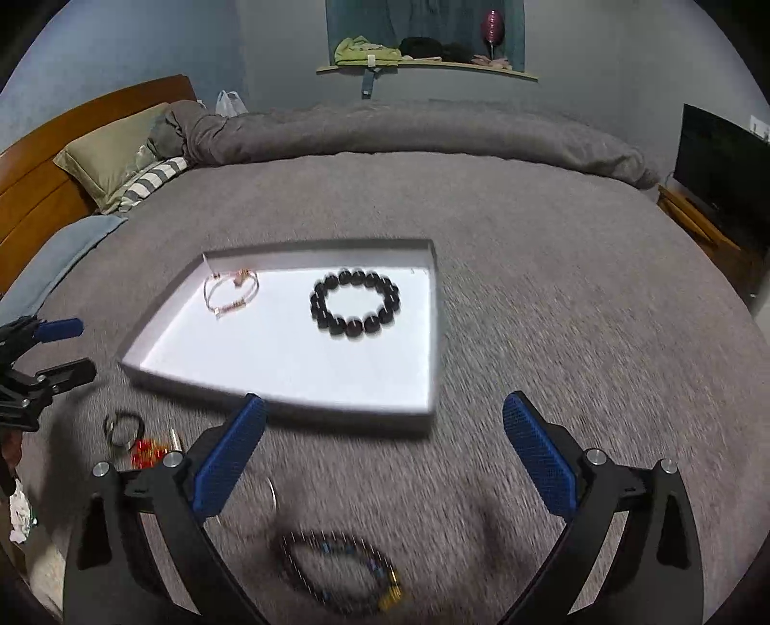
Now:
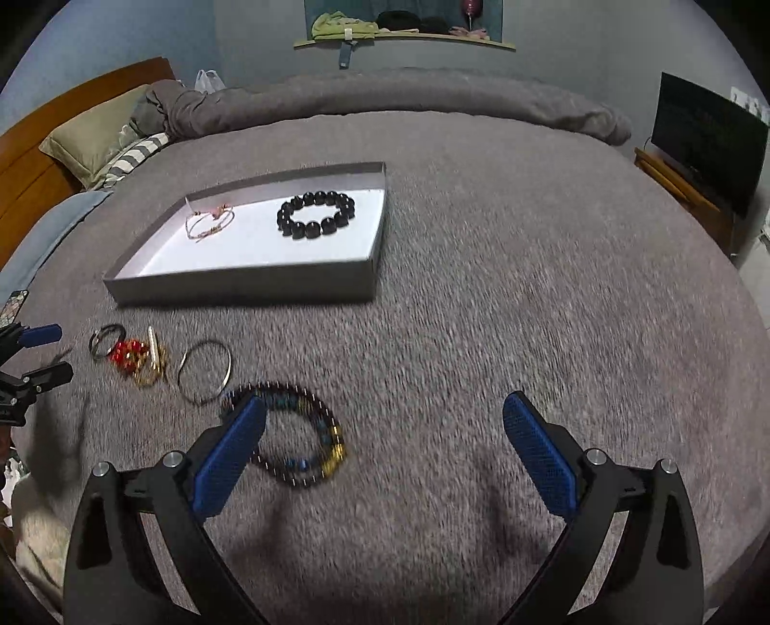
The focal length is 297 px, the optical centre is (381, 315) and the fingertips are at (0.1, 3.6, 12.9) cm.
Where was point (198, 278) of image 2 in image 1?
[228, 396]
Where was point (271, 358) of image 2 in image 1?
[322, 503]
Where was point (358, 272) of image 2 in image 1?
[415, 416]
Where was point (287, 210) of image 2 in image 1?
[321, 293]
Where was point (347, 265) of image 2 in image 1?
[404, 414]
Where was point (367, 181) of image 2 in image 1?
[411, 260]
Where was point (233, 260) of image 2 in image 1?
[262, 355]
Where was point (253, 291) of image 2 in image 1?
[293, 416]
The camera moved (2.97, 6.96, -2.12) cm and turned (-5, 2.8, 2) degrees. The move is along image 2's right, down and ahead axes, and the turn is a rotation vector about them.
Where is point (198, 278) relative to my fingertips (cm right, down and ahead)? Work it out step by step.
In image 1: (228, 396)
Lens distortion: too large to triangulate
Estimated depth: about 19.1 cm
Right of the camera: about -13.8 cm
Down from the camera: about -2.8 cm
From the fingertips = (right, down, depth) - fingertips = (-13.8, -2.8, 19.1) - (0.1, 3.6, 12.9) = (-13.9, -6.4, 6.2) cm
Between the fingers? no
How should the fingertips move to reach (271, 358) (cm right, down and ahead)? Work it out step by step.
In image 1: (322, 503)
Lens distortion: too large to triangulate
Estimated depth: about 17.2 cm
Right of the camera: about -6.7 cm
Down from the camera: about 2.7 cm
From the fingertips = (right, down, depth) - fingertips = (-6.7, 2.7, 17.2) - (0.1, 3.6, 12.9) = (-6.8, -0.9, 4.3) cm
Between the fingers? no
